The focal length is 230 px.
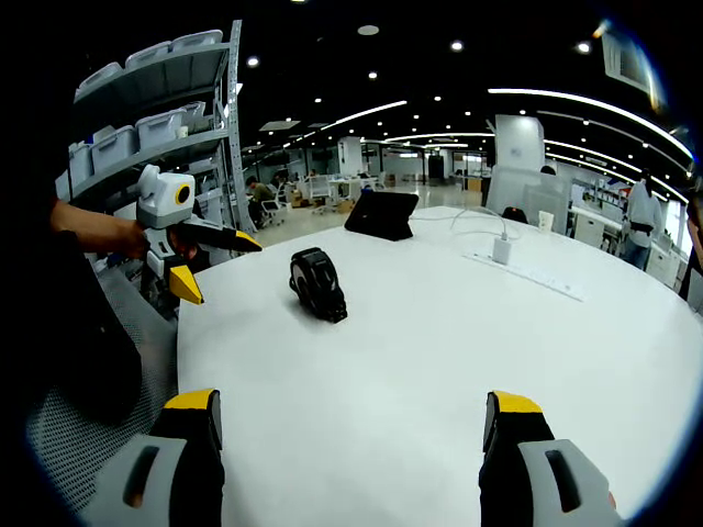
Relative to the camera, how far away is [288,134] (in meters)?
4.832

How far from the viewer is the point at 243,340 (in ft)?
0.917

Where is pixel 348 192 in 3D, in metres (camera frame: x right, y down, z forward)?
(-0.129, -1.902, 4.846)

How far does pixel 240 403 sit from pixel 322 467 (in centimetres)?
10.7

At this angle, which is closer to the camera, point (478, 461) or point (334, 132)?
point (478, 461)

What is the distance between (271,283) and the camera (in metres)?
0.431

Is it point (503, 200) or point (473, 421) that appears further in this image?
point (503, 200)

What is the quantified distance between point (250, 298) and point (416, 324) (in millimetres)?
282

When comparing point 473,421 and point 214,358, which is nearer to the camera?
point 473,421

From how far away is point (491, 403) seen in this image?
0.090 m

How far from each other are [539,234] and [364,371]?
2.801 ft

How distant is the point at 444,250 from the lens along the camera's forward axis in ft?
1.723

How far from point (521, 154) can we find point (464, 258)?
5229mm

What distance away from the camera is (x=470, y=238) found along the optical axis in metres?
0.606

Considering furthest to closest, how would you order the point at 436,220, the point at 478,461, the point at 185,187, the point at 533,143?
the point at 533,143 → the point at 436,220 → the point at 185,187 → the point at 478,461

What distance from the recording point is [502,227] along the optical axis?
72.6 centimetres

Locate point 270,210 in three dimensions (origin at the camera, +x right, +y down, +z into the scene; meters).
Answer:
(-1.391, -1.151, 3.570)

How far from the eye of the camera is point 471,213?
3.108 feet

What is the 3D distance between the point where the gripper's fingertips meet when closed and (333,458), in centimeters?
8.3

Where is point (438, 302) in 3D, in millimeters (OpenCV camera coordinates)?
(126, 34, 333)

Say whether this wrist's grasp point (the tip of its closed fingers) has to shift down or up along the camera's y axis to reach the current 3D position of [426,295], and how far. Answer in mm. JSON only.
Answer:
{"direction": "up", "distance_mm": 36}

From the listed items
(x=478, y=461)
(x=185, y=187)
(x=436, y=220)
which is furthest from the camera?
(x=436, y=220)

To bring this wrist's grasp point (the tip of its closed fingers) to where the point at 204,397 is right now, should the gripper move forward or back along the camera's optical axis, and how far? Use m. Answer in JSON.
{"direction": "back", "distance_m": 0.041}

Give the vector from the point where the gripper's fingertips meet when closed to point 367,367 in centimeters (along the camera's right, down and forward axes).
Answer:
(0.9, 3.1, 10.8)

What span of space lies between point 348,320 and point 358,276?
135mm

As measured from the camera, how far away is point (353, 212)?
740mm

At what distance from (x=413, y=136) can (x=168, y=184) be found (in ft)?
19.963
